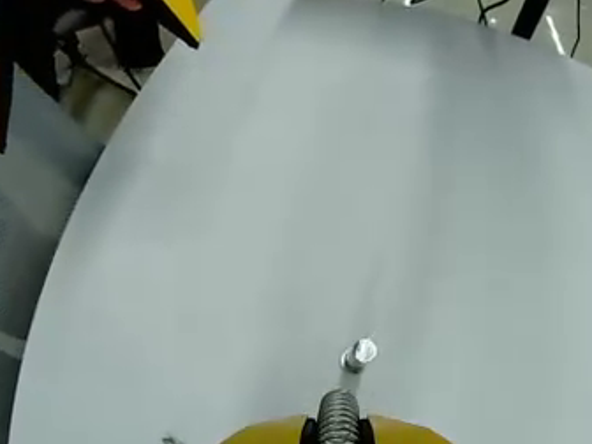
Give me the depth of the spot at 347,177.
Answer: approx. 0.276 metres
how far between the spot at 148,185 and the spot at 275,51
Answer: approx. 0.181 metres
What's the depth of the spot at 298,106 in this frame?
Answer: approx. 0.310 metres
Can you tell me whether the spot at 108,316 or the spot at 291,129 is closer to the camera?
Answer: the spot at 108,316
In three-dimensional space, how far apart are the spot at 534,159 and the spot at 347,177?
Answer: approx. 0.173 metres
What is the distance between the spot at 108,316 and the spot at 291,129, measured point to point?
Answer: approx. 0.200 metres
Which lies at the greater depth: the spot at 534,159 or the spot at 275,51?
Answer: the spot at 275,51
